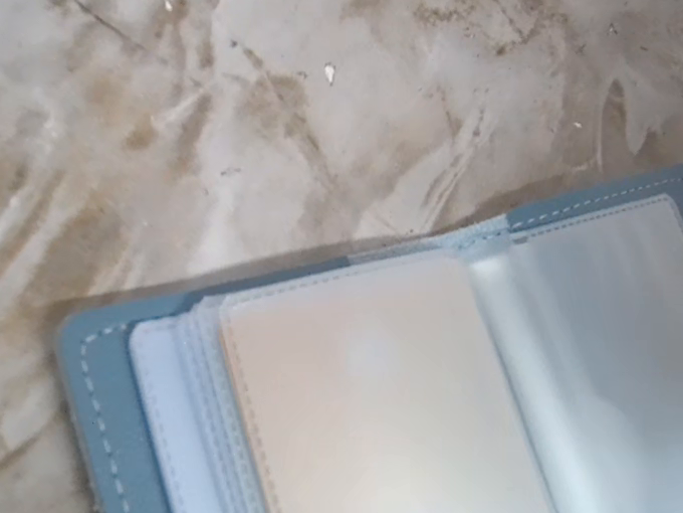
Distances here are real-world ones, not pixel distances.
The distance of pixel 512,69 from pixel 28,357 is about 13.6 centimeters.
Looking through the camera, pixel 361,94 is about 15.1 centimeters away.
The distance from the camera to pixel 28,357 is 9.4 centimeters.
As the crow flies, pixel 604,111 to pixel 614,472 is 9.6 centimeters.
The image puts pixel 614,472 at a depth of 14.0 centimeters.
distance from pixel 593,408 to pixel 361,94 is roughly 7.7 centimeters
